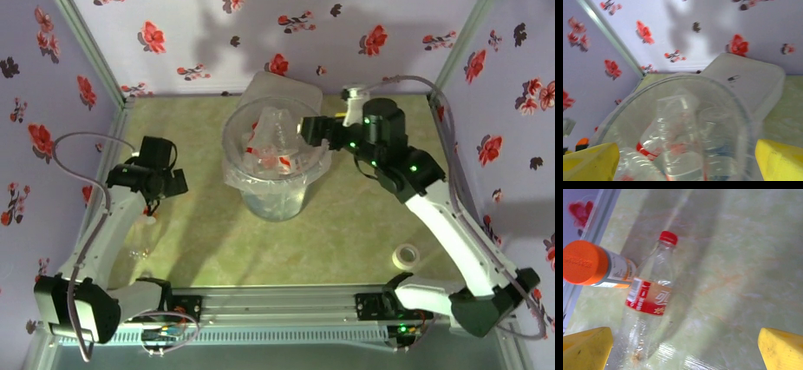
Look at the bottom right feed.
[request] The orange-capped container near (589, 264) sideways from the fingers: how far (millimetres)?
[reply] About 108mm left, I think.
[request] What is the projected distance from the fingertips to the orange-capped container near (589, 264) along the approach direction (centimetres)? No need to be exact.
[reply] Around 8cm forward.
